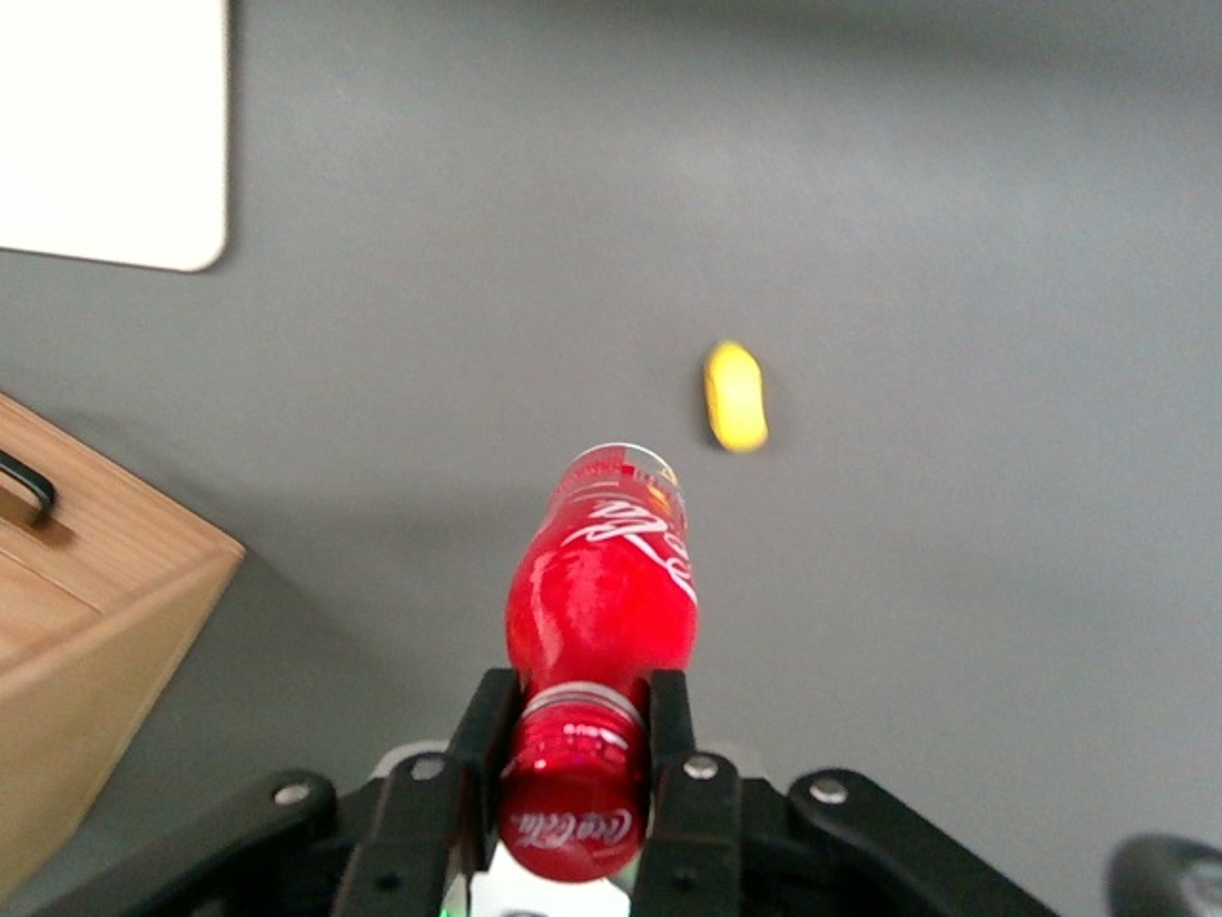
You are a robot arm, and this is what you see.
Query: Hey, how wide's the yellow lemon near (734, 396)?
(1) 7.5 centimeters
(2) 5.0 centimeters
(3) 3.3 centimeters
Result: (2) 5.0 centimeters
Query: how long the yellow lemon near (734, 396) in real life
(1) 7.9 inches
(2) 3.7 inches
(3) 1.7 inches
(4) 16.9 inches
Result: (2) 3.7 inches
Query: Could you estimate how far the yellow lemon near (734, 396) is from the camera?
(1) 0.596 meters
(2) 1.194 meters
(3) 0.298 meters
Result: (1) 0.596 meters
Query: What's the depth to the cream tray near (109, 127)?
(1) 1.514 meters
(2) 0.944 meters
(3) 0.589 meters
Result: (3) 0.589 meters
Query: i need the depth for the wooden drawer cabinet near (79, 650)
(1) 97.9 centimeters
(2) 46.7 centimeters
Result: (2) 46.7 centimeters
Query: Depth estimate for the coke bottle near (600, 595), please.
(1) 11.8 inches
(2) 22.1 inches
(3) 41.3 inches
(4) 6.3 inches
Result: (4) 6.3 inches
